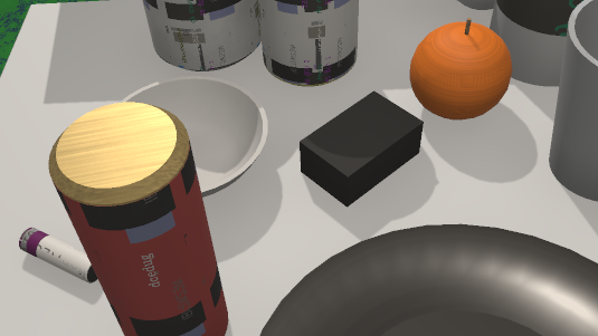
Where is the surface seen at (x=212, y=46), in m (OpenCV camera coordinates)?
(-0.059, -0.082, 0.469)

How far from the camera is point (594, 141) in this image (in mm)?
363

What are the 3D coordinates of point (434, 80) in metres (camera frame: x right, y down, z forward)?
(0.079, -0.051, 0.413)

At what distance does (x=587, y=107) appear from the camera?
1.158 feet

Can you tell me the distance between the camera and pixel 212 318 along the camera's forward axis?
318 mm

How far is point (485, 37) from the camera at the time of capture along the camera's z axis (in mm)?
414

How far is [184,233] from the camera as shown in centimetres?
26.6

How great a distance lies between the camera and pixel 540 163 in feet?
1.370

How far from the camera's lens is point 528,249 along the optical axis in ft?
1.168

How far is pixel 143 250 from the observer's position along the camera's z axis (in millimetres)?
258

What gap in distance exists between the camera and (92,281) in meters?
0.366
